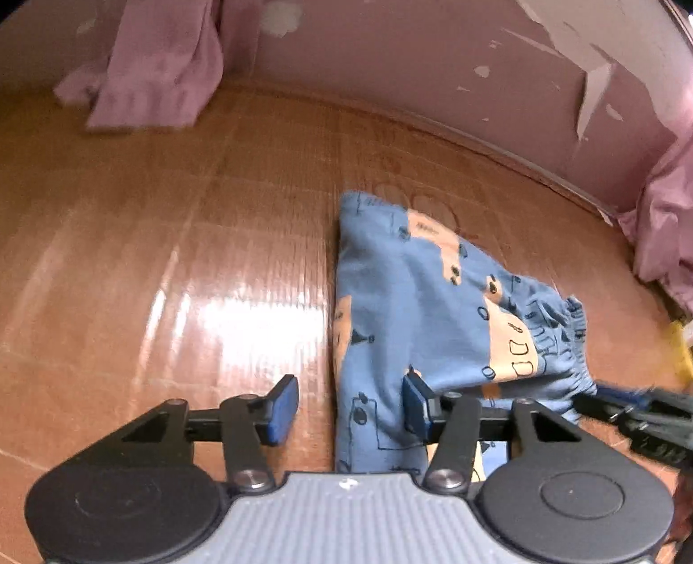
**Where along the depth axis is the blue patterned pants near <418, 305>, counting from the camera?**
20 centimetres

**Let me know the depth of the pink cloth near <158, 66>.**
27 centimetres

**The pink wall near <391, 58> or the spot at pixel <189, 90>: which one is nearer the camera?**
the spot at pixel <189, 90>

